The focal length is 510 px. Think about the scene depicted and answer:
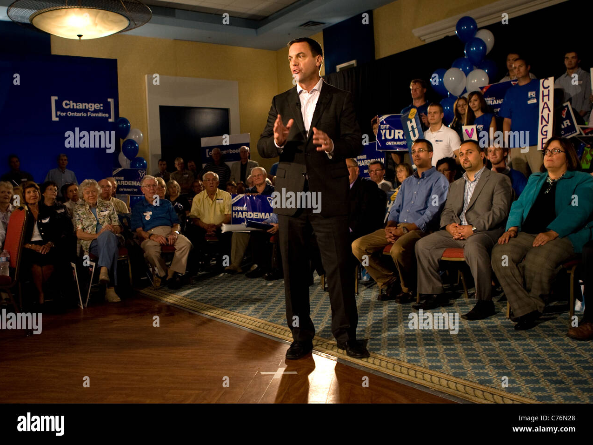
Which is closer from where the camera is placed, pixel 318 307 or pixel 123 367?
pixel 123 367

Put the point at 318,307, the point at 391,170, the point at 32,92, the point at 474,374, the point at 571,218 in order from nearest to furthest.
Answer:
the point at 474,374
the point at 571,218
the point at 318,307
the point at 391,170
the point at 32,92

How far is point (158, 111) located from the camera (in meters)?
11.4

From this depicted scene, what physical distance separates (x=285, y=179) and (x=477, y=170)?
2.04 m

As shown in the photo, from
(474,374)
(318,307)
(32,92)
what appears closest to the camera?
(474,374)

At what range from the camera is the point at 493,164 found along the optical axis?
15.5 ft

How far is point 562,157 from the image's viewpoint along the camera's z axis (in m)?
3.67

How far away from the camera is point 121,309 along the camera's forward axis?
4.73 meters

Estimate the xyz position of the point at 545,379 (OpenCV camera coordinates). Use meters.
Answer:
(1.25, 0.78, 2.56)

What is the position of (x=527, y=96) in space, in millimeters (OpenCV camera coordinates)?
(2347, -1282, 5177)

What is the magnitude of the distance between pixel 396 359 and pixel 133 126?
31.5 feet

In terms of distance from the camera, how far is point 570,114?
15.7 feet

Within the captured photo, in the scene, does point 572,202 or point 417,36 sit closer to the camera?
point 572,202

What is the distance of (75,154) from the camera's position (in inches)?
398

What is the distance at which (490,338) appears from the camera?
330 cm

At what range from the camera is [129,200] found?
27.5ft

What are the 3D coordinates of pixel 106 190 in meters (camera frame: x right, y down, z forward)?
(-2.12, -0.36, 5.68)

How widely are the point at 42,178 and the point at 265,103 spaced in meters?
5.69

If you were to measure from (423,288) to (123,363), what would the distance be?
7.67 feet

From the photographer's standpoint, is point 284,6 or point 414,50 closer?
point 414,50

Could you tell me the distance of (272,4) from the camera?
10164 mm

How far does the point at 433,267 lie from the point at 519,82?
2505 mm

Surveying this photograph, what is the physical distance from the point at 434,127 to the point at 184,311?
324cm
